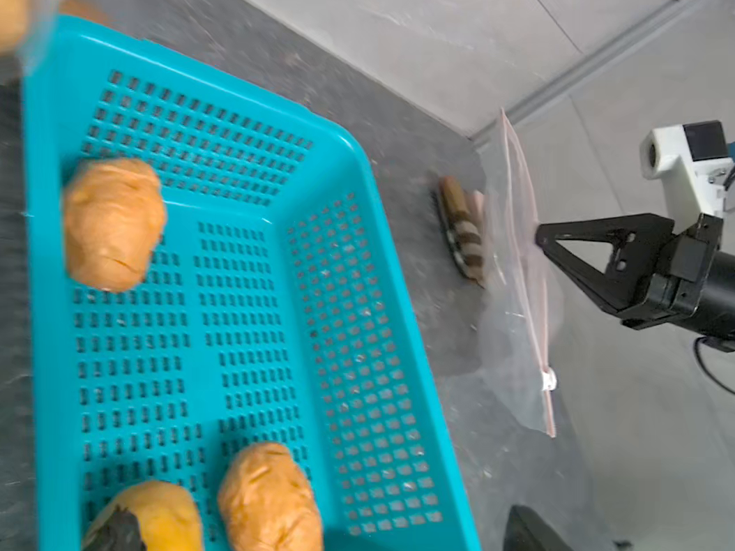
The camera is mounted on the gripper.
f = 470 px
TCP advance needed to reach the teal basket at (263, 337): 10.5 inches
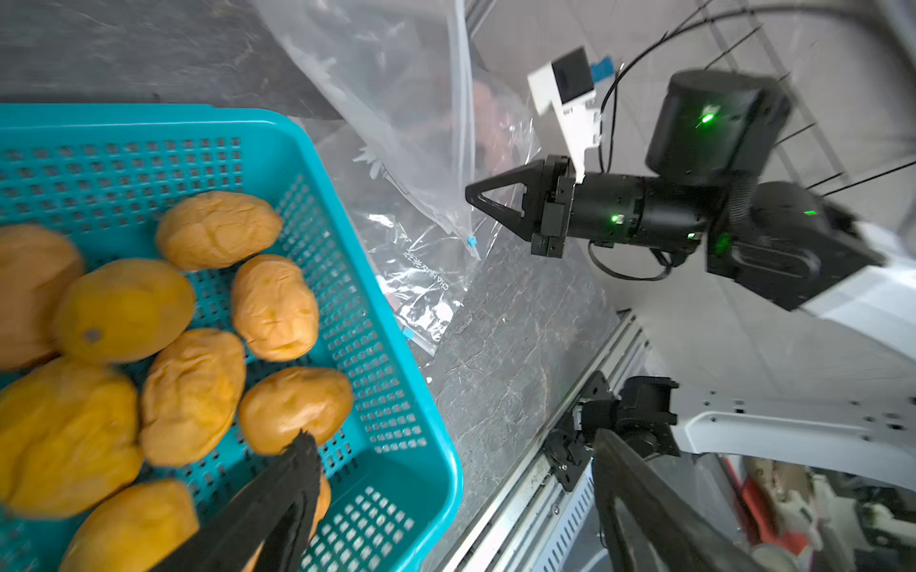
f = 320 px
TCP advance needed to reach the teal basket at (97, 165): 6.8 inches
